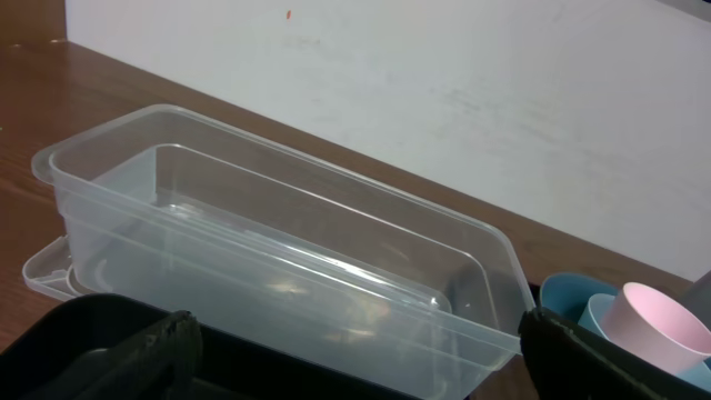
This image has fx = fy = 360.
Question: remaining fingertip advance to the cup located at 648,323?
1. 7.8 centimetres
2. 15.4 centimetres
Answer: 2. 15.4 centimetres

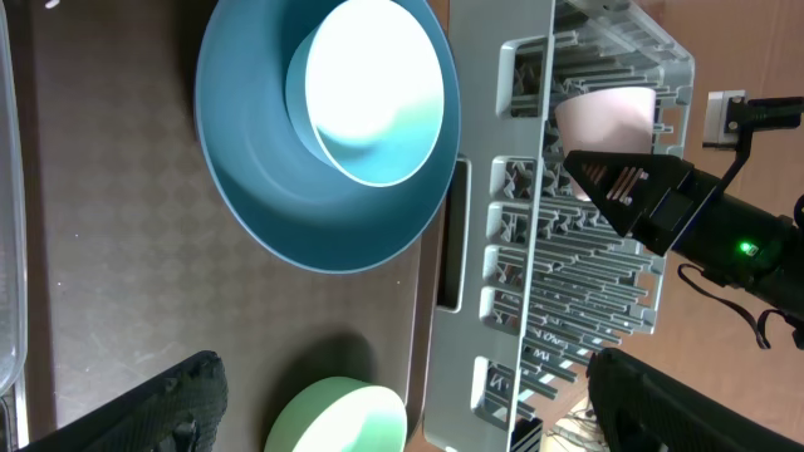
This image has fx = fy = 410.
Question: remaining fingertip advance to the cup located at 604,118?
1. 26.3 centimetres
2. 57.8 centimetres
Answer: 1. 26.3 centimetres

